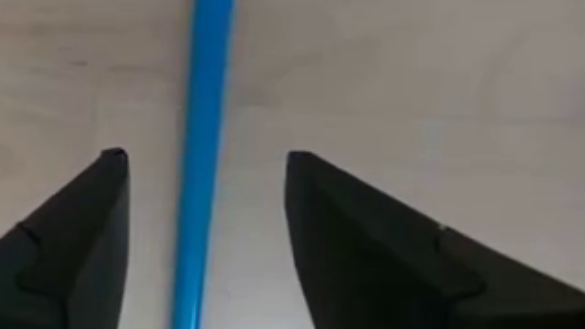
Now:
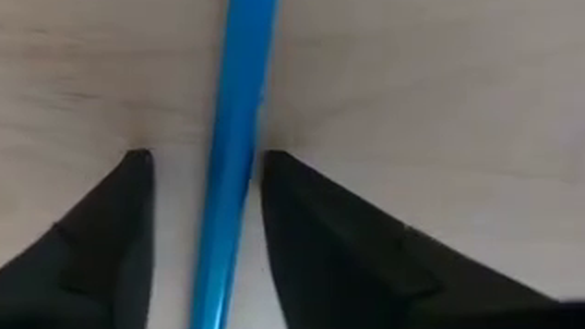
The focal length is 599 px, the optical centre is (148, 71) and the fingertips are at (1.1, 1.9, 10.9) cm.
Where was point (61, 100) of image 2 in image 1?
[60, 69]
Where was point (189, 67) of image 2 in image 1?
[164, 37]
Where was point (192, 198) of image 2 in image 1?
[173, 151]
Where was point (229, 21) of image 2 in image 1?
out of view
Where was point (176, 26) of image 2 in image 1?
[151, 4]
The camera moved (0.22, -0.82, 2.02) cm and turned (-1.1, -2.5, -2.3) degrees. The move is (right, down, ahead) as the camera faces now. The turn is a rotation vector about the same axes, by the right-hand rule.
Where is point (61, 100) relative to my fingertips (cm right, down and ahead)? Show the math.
Match in image 1: (60, 69)
Lens distortion: small
Corrected for the turn = (60, 69) rotated by (1.1, 2.5, 2.3) degrees = (87, 55)
Disparity in y = 55 - 100 = -45 px
Pixels from centre = 55 - 71 = -16 px
Depth = (focal length * move down - pixels from centre * move ahead) / disparity = (599 * (-0.82) - (-16) * 2.02) / (-45) = (-491.18 - (-32.32)) / (-45) = -458.86 / (-45) = 10.2 cm
Right of the camera = (x - centre x) * depth / focal length = (61 - 148) * 10.2 / 599 = -1.5 cm
Down from the camera = (y - centre y) * depth / focal length = (100 - 71) * 10.2 / 599 = 0.5 cm
Offset = (right, down, depth) - fingertips = (-1.5, 0.5, 10.2) - (1.1, 1.9, 10.9) = (-2.6, -1.4, -0.7) cm
Between the fingers? maybe
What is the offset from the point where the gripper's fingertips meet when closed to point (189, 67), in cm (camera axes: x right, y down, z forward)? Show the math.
Match in image 1: (164, 37)
Lens distortion: small
Corrected for the turn = (164, 37) rotated by (1.1, 2.5, 2.3) degrees = (192, 27)
Disparity in y = 27 - 67 = -40 px
Pixels from centre = 27 - 71 = -44 px
Depth = (focal length * move down - pixels from centre * move ahead) / disparity = (599 * (-0.82) - (-44) * 2.02) / (-40) = (-491.18 - (-88.88)) / (-40) = -402.3 / (-40) = 10.1 cm
Right of the camera = (x - centre x) * depth / focal length = (189 - 148) * 10.1 / 599 = 0.7 cm
Down from the camera = (y - centre y) * depth / focal length = (67 - 71) * 10.1 / 599 = -0.1 cm
Offset = (right, down, depth) - fingertips = (0.7, -0.1, 10.1) - (1.1, 1.9, 10.9) = (-0.4, -2.0, -0.8) cm
Between the fingers? no
